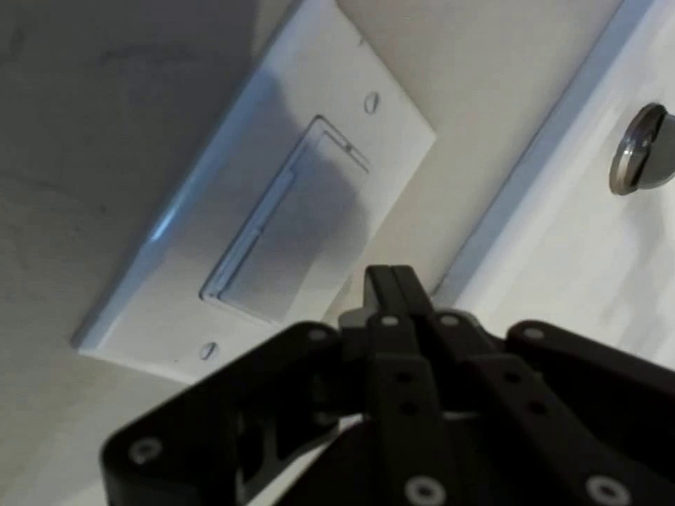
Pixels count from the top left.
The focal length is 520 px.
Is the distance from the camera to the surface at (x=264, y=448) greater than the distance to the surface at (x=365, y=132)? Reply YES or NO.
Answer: NO.
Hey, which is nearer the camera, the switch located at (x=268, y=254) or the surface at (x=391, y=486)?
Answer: The nearer one is the surface at (x=391, y=486).
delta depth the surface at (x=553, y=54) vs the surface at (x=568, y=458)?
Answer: Just about 16.3cm.
